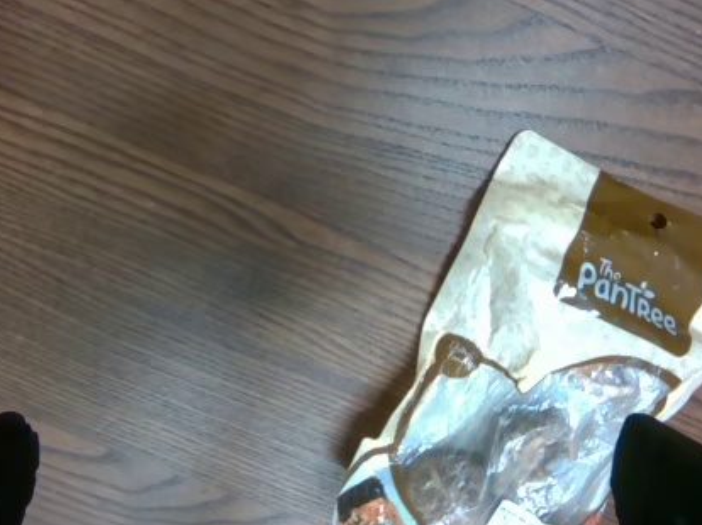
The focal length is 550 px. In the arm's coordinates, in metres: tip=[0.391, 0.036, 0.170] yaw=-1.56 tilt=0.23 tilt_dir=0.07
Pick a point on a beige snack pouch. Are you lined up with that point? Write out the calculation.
Beige snack pouch: pixel (606, 302)
Where the gripper would land: (321, 240)
Offset right in the picture ≈ 0.128 m
Offset up in the picture ≈ -0.020 m
Picture right, in the arm's axes = (cos(yaw), sin(yaw)) = (cos(-1.56), sin(-1.56)) = (0.011, -1.000)
Picture up, in the arm's axes = (-sin(yaw), cos(yaw)) = (1.000, 0.011)
Move = offset right * picture right + offset up * picture up = 0.128 * (0.011, -1.000) + (-0.020) * (1.000, 0.011) = (-0.019, -0.128) m
New position = tip + move = (0.391, 0.036) + (-0.019, -0.128) = (0.372, -0.092) m
Distance to move = sqrt((-0.019)^2 + (-0.128)^2) = 0.129 m
Lined up (within 0.02 m)? 0.129 >= 0.02, so no
